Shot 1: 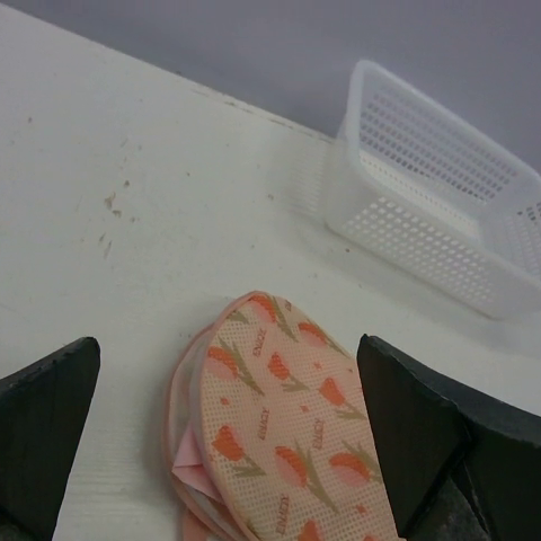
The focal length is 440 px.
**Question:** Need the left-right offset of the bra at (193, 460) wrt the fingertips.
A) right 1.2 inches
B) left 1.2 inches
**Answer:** B)

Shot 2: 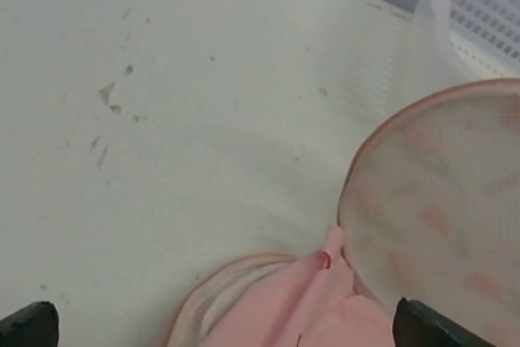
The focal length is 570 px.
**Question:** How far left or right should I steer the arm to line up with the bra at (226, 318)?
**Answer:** left 0.4 inches

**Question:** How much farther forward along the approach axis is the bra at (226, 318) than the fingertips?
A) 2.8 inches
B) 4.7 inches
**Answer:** A)

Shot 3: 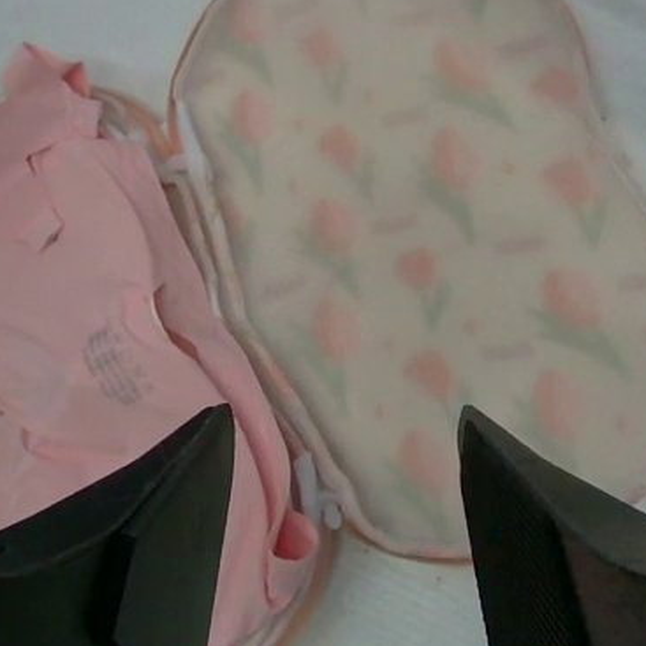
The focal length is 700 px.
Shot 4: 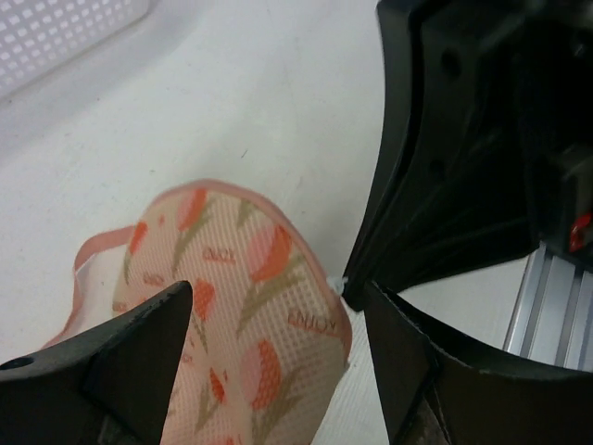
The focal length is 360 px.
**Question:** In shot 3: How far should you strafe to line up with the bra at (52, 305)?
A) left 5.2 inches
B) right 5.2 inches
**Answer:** A)

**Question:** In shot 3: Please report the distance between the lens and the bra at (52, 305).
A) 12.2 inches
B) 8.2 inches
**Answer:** A)

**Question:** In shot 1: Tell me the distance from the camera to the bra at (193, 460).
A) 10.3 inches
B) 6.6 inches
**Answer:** A)

